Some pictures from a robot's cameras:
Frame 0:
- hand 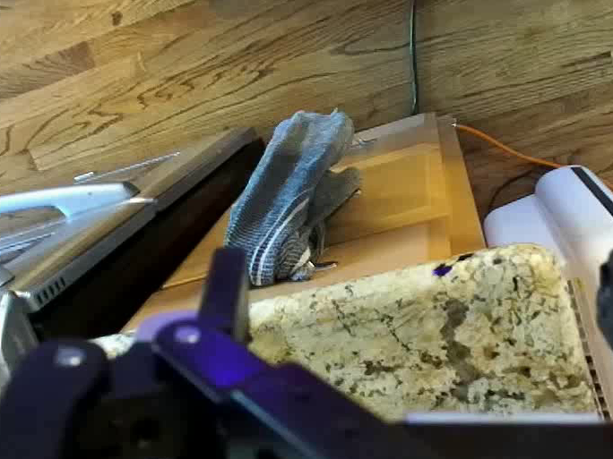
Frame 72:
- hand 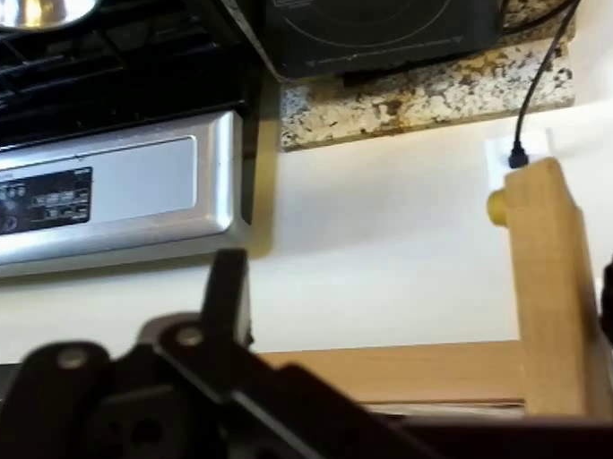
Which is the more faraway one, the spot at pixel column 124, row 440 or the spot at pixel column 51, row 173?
The spot at pixel column 51, row 173.
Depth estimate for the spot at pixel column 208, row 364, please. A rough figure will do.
108 mm.
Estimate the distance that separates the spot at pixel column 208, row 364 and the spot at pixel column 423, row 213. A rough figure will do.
798 mm.
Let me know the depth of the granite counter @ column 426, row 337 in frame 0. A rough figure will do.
479 mm.
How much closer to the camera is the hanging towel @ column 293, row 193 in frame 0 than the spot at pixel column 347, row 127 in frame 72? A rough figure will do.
262 mm.
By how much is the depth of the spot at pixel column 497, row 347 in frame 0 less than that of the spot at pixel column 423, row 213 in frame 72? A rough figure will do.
413 mm.
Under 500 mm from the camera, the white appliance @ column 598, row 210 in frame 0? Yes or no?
No.
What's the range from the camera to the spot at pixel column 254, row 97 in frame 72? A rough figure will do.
929 mm.
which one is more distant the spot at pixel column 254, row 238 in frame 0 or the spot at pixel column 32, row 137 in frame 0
The spot at pixel column 32, row 137 in frame 0.
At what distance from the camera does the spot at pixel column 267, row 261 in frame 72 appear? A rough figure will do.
940 mm.
